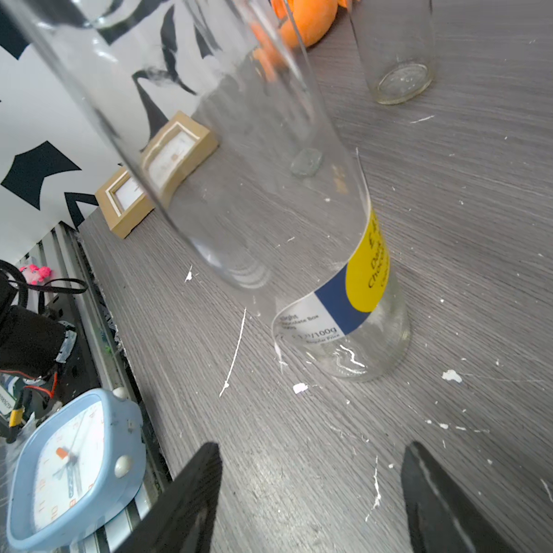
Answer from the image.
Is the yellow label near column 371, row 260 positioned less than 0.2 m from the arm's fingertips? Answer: Yes
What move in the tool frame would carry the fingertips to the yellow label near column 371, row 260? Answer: 0.022 m right, 0.035 m up, 0.061 m forward
